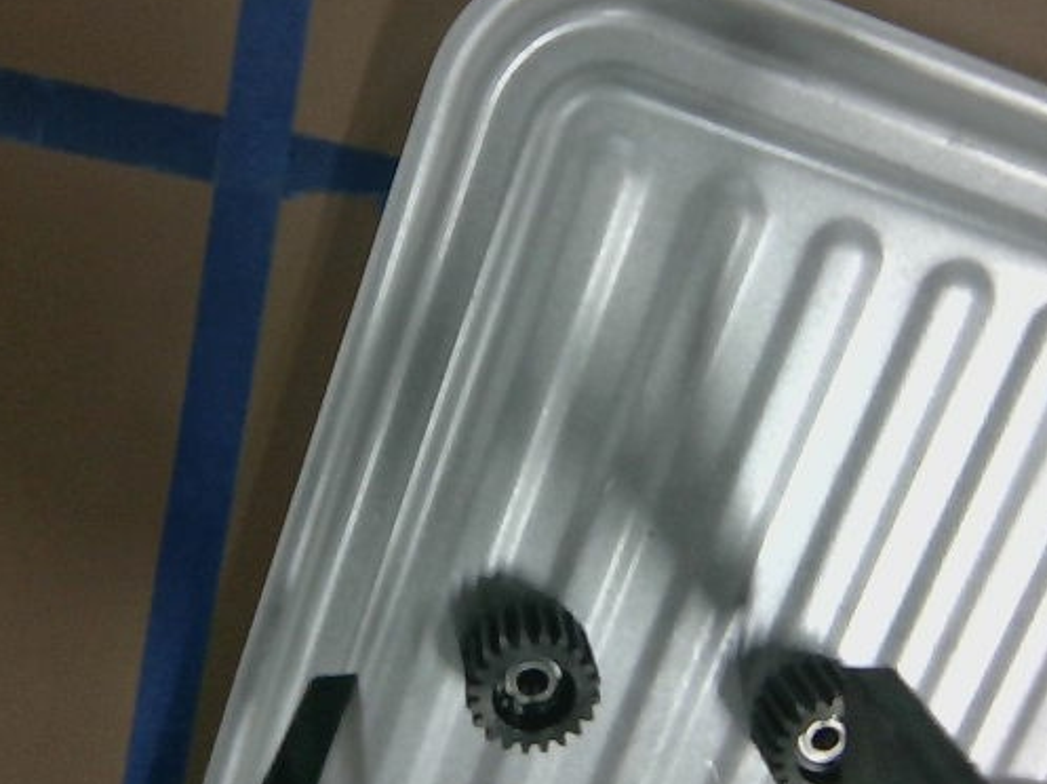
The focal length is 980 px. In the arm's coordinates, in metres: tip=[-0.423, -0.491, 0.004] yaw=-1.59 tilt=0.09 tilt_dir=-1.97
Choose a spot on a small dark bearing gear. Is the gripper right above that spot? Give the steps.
Small dark bearing gear: at (801, 704)
Going straight down, the gripper lands at: (598, 709)
Offset right in the picture ~ 0.034 m
Offset up in the picture ~ -0.001 m
Picture right, in the arm's axes = (cos(yaw), sin(yaw)) = (cos(-1.59), sin(-1.59)) = (-0.019, -1.000)
Picture up, in the arm's axes = (-sin(yaw), cos(yaw)) = (1.000, -0.019)
Move = offset right * picture right + offset up * picture up = 0.034 * (-0.019, -1.000) + (-0.001) * (1.000, -0.019) = (-0.002, -0.034) m
Target = tip + move = (-0.423, -0.491) + (-0.002, -0.034) = (-0.425, -0.525) m
Distance to move = sqrt((-0.002)**2 + (-0.034)**2) = 0.034 m
Lined up (within 0.02 m)? 0.034 >= 0.02, so no
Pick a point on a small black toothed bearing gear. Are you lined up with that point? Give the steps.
Small black toothed bearing gear: at (529, 662)
Going straight down, the gripper lands at: (598, 709)
Offset right in the picture ~ -0.011 m
Offset up in the picture ~ 0.009 m
Picture right, in the arm's axes = (cos(yaw), sin(yaw)) = (cos(-1.59), sin(-1.59)) = (-0.019, -1.000)
Picture up, in the arm's axes = (-sin(yaw), cos(yaw)) = (1.000, -0.019)
Move = offset right * picture right + offset up * picture up = -0.011 * (-0.019, -1.000) + 0.009 * (1.000, -0.019) = (0.009, 0.011) m
Target = tip + move = (-0.423, -0.491) + (0.009, 0.011) = (-0.414, -0.480) m
Distance to move = sqrt(0.009**2 + 0.011**2) = 0.014 m
Lined up (within 0.02 m)? 0.014 < 0.02, so yes
